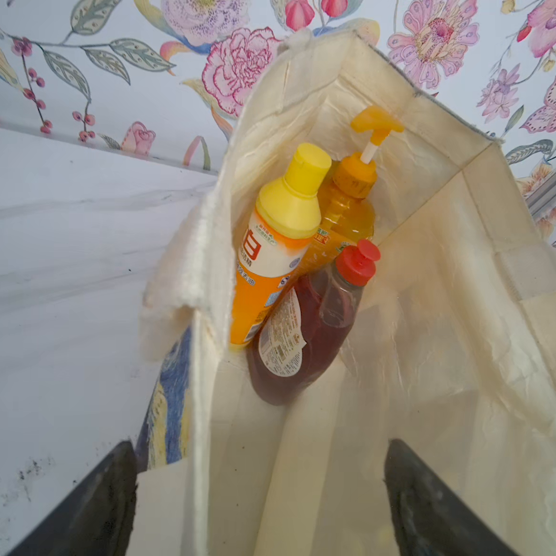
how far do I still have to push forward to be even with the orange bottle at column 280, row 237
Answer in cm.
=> About 16.9 cm, forward only.
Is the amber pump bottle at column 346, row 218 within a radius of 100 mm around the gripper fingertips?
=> Nope.
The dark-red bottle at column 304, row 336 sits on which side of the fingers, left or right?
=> Right, no doubt.
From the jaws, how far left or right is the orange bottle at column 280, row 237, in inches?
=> 0.5 in right or so.
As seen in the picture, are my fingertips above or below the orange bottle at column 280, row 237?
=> The fingertips appear below the orange bottle at column 280, row 237 in the picture.
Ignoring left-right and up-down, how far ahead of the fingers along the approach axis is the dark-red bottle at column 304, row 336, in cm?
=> 15.9 cm.
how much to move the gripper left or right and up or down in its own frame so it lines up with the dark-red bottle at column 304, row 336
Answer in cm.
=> Move the gripper 3.6 cm right and 7.6 cm down.
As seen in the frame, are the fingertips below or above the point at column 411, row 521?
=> The fingertips appear above the point at column 411, row 521 in the frame.
